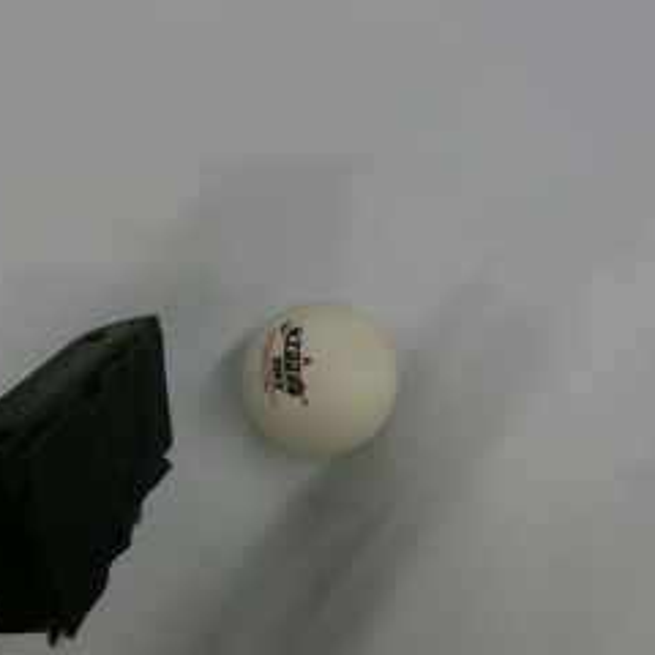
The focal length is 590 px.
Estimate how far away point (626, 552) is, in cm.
16.9
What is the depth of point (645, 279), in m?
0.196
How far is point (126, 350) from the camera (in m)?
0.084
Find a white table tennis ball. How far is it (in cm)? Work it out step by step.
Location: (320, 367)
Edge pixels: (244, 380), (397, 380)
Apparent size = 397 - 244 = 153 px
Real size ≈ 3.8 cm
Distance = focal length × real size / apparent size = 590 × 3.8 / 153 = 14.7 cm
